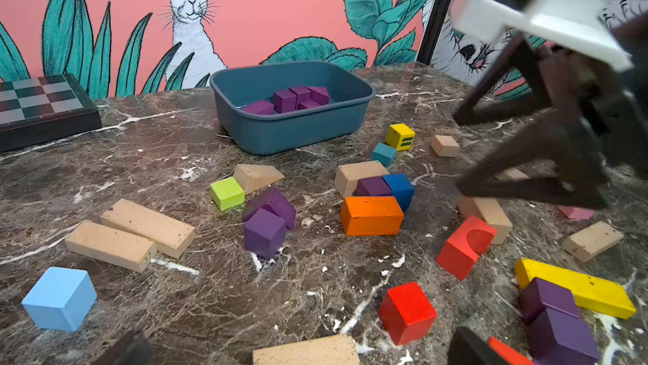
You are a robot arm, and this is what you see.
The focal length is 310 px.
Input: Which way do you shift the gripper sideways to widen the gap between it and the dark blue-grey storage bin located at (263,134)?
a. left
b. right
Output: b.
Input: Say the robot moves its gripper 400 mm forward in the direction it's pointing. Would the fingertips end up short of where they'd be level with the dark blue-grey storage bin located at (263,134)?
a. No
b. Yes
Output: a.
